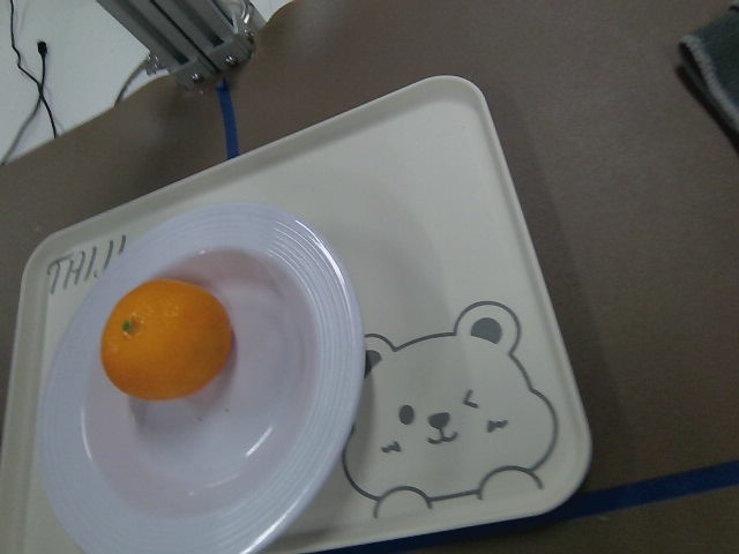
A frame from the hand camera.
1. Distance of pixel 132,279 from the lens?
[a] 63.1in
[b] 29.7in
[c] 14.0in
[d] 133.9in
c
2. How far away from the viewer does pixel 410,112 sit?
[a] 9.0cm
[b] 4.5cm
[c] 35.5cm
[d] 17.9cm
c
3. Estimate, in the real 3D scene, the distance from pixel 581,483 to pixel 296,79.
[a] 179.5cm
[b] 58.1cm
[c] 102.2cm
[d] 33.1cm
d
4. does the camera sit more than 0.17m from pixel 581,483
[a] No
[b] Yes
b
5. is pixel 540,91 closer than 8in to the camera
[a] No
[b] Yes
a
